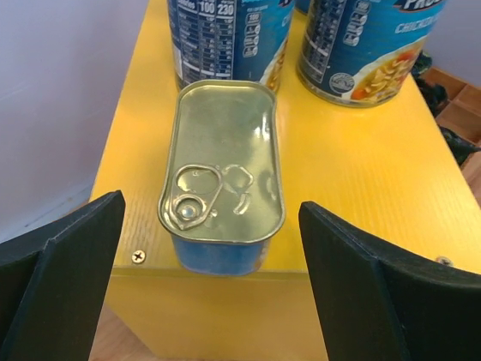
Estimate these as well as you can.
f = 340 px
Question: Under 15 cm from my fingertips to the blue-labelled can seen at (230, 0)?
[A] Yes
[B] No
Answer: A

